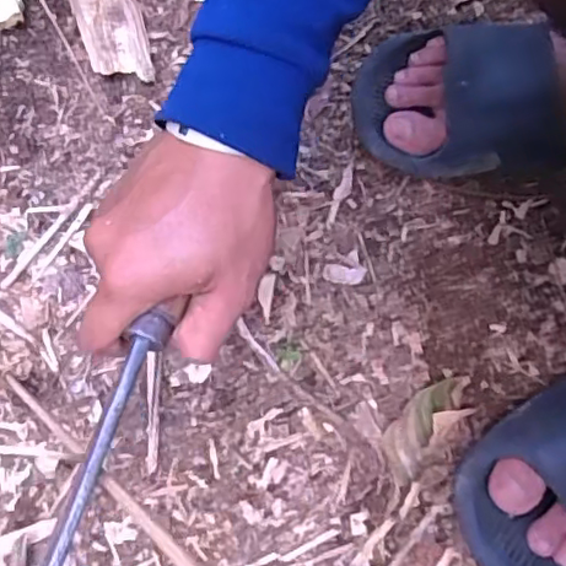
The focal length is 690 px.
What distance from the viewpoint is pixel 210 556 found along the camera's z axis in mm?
491

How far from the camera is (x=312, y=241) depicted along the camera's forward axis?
524 millimetres

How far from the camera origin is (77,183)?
1.610 ft

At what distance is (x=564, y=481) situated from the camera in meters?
0.503

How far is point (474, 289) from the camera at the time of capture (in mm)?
550

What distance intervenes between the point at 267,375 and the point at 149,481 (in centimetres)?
10.6

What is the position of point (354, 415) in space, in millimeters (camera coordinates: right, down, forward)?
(45, 86, 521)

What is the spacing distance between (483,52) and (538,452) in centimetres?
27.7

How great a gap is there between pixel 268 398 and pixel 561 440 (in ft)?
0.618

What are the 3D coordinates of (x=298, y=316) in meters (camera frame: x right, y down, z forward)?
(0.009, 0.019, 0.516)

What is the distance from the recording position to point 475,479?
50.6 cm

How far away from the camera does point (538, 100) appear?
503mm

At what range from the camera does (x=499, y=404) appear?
543 mm

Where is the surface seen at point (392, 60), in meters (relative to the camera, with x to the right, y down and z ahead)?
(0.082, -0.171, 0.519)

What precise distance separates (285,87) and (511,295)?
1.022 ft

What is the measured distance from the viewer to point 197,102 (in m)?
0.307

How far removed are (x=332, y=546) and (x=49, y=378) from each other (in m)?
0.216

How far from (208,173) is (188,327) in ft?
0.234
